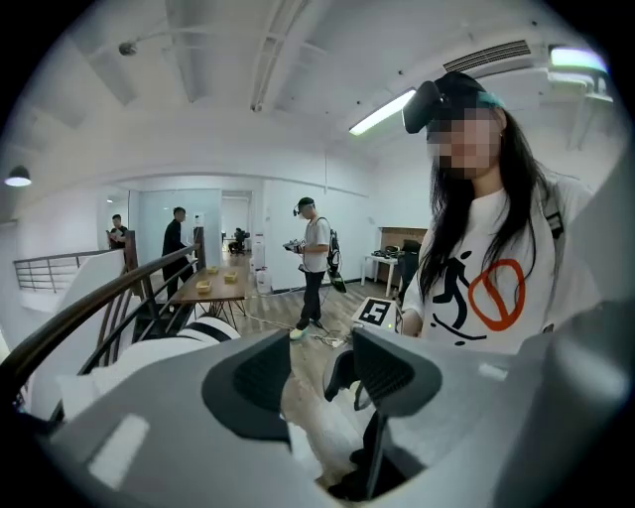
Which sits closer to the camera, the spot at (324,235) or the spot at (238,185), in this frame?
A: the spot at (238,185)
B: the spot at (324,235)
B
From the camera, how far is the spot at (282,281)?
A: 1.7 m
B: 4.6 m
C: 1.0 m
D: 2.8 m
D
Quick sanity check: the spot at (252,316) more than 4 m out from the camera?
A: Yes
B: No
B
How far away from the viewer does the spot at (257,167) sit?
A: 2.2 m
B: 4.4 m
A
